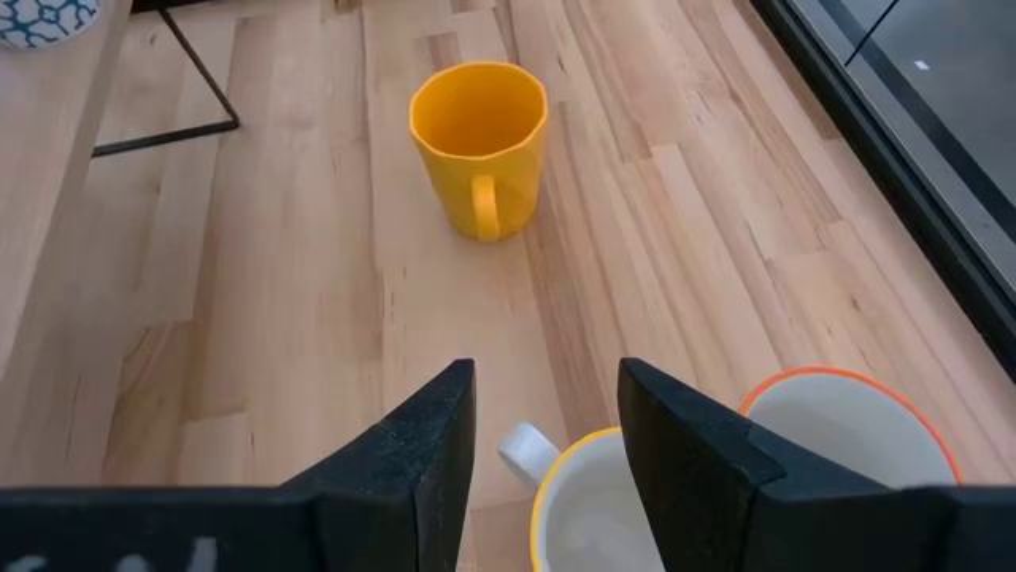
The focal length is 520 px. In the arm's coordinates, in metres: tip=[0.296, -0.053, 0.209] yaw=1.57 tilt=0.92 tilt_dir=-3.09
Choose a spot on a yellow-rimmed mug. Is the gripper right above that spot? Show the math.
Yellow-rimmed mug: pixel (596, 509)
Going straight down, the gripper lands at: (551, 486)
Error right in the picture ≈ 0.027 m
Error up in the picture ≈ 0.006 m, after correcting for the viewing angle (in raw pixels, the point is below the landing spot)
Picture right, in the arm's axes = (cos(yaw), sin(yaw)) = (cos(1.57), sin(1.57)) = (0.001, 1.000)
Picture up, in the arm's axes = (-sin(yaw), cos(yaw)) = (-1.000, 0.001)
Move = error right × picture right + error up × picture up = 0.027 × (0.001, 1.000) + 0.006 × (-1.000, 0.001) = (-0.006, 0.027) m
Target = tip + move = (0.296, -0.053) + (-0.006, 0.027) = (0.290, -0.026) m
Length of the move = √((-0.006)² + 0.027²) = 0.028 m
Lined up (within 0.02 m)? 0.028 ≥ 0.02, so no
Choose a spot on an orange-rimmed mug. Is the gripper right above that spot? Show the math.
Orange-rimmed mug: pixel (848, 448)
Going straight down, the gripper lands at: (551, 486)
Error right in the picture ≈ 0.139 m
Error up in the picture ≈ 0.020 m
Picture right, in the arm's axes = (cos(yaw), sin(yaw)) = (cos(1.57), sin(1.57)) = (0.001, 1.000)
Picture up, in the arm's axes = (-sin(yaw), cos(yaw)) = (-1.000, 0.001)
Move = error right × picture right + error up × picture up = 0.139 × (0.001, 1.000) + 0.020 × (-1.000, 0.001) = (-0.020, 0.139) m
Target = tip + move = (0.296, -0.053) + (-0.020, 0.139) = (0.276, 0.086) m
Length of the move = √((-0.020)² + 0.139²) = 0.140 m
Lined up (within 0.02 m)? 0.140 ≥ 0.02, so no
